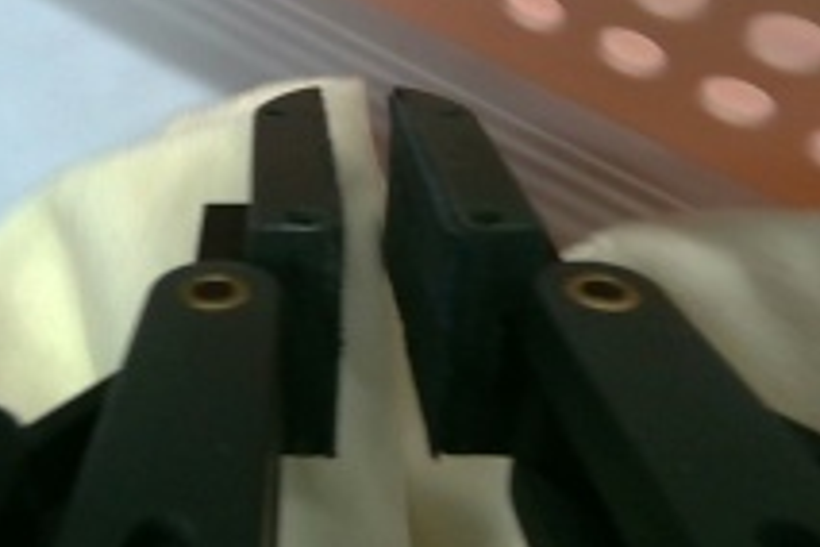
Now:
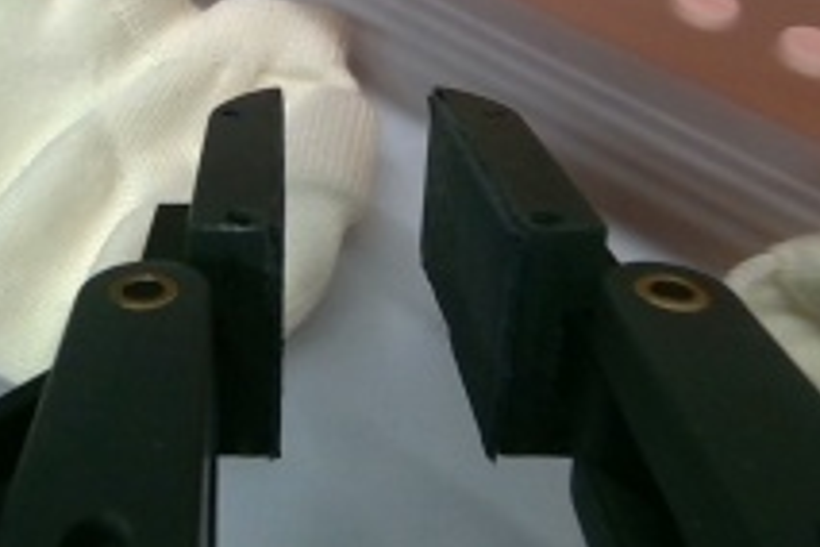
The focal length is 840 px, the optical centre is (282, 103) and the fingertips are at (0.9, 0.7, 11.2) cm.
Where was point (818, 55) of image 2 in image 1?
[630, 54]
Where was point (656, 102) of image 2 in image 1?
[495, 98]
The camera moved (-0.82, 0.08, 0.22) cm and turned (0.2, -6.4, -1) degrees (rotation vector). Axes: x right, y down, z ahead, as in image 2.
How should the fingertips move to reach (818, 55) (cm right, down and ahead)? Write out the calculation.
Same point in image 1: (630, 54)
Lens distortion: small
Corrected for the turn = (630, 54) rotated by (-0.2, 6.4, 1) degrees = (747, 62)
Shift in x = 747 - 818 = -71 px
Pixels from centre = 747 - 282 = 465 px
Depth = (focal length * move right - pixels from centre * move ahead) / shift = (840 * (-0.82) - 465 * 0.22) / (-71) = (-688.8 - 102.3) / (-71) = -791.1 / (-71) = 11.1 cm
Right of the camera = (x - centre x) * depth / focal length = (818 - 282) * 11.1 / 840 = 7.1 cm
Down from the camera = (y - centre y) * depth / focal length = (55 - 103) * 11.1 / 840 = -0.6 cm
Offset = (right, down, depth) - fingertips = (7.1, -0.6, 11.1) - (0.9, 0.7, 11.2) = (6.2, -1.3, -0.1) cm
Would the fingertips close on that exact spot? no
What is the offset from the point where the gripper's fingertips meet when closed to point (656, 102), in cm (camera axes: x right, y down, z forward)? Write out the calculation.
Same point in image 1: (495, 98)
Lens distortion: small
Corrected for the turn = (495, 98) rotated by (-0.2, 6.4, 1) degrees = (598, 105)
Shift in x = 598 - 656 = -58 px
Pixels from centre = 598 - 282 = 316 px
Depth = (focal length * move right - pixels from centre * move ahead) / shift = (840 * (-0.82) - 316 * 0.22) / (-58) = (-688.8 - 69.52) / (-58) = -758.32 / (-58) = 13.1 cm
Right of the camera = (x - centre x) * depth / focal length = (656 - 282) * 13.1 / 840 = 5.8 cm
Down from the camera = (y - centre y) * depth / focal length = (102 - 103) * 13.1 / 840 = 0.0 cm
Offset = (right, down, depth) - fingertips = (5.8, 0.0, 13.1) - (0.9, 0.7, 11.2) = (4.9, -0.7, 1.9) cm
Would the fingertips close on that exact spot? no
